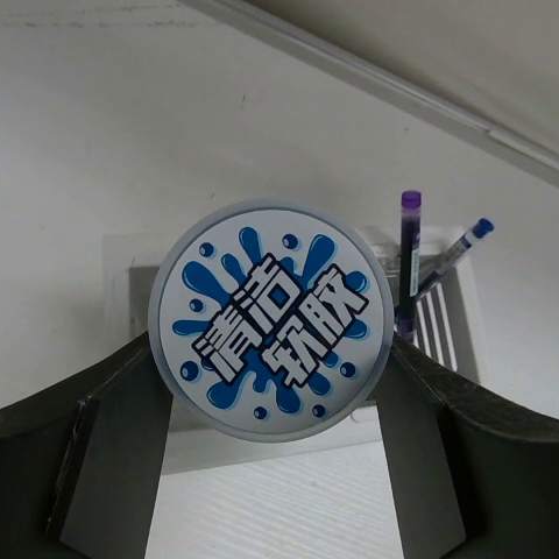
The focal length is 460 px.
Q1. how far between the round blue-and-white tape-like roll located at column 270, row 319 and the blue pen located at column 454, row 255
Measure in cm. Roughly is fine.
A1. 16 cm.

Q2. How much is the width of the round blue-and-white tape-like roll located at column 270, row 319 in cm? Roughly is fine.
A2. 6 cm.

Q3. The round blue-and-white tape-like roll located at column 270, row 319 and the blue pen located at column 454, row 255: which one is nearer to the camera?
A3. The round blue-and-white tape-like roll.

